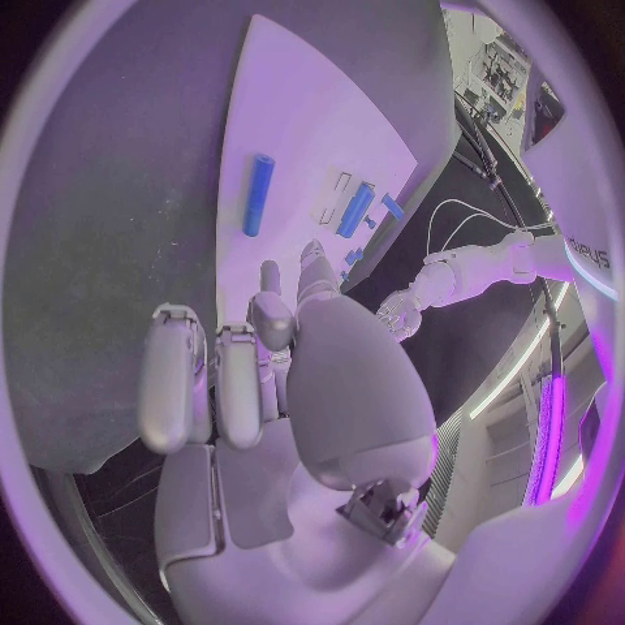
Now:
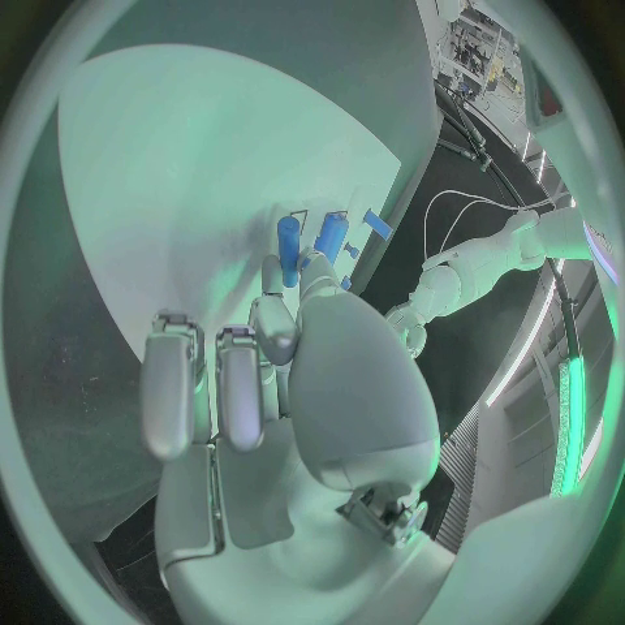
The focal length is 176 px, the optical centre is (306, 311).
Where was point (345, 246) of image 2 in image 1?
[365, 218]
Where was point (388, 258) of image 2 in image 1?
[394, 249]
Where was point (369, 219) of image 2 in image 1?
[386, 201]
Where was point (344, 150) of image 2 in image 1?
[380, 141]
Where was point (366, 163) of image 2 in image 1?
[391, 155]
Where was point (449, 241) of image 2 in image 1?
[451, 243]
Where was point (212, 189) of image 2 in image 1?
[310, 135]
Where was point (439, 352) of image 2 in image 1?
[430, 347]
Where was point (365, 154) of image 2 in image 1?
[392, 148]
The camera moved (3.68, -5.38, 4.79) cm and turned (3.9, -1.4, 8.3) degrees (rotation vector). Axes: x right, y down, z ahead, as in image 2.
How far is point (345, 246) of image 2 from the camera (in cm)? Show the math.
In image 1: (365, 218)
Lens distortion: too large to triangulate
Estimated depth ≈ 24.1 cm
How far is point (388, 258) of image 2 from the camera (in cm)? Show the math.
In image 1: (394, 249)
Lens distortion: too large to triangulate
Estimated depth ≈ 66.3 cm
